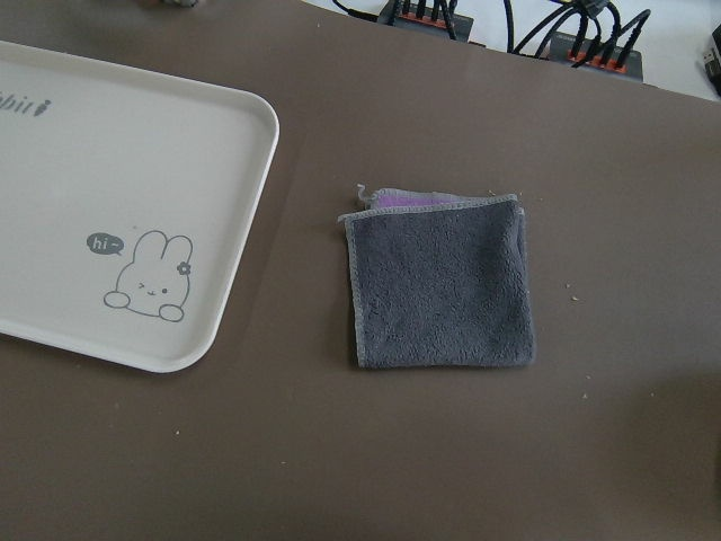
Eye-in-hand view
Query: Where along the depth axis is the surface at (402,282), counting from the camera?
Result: 36.7 centimetres
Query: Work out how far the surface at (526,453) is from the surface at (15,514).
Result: 33.7 centimetres
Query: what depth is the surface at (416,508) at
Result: 33.7 centimetres
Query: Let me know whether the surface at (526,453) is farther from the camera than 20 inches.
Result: Nope
